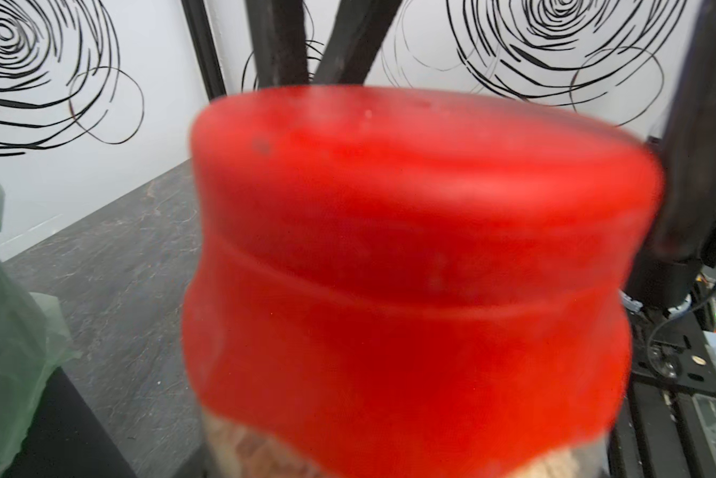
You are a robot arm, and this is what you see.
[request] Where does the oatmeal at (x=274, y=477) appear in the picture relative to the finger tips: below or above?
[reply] below
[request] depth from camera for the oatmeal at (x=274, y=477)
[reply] 4.7 cm
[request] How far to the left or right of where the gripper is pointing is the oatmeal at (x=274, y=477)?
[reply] left 1.5 cm
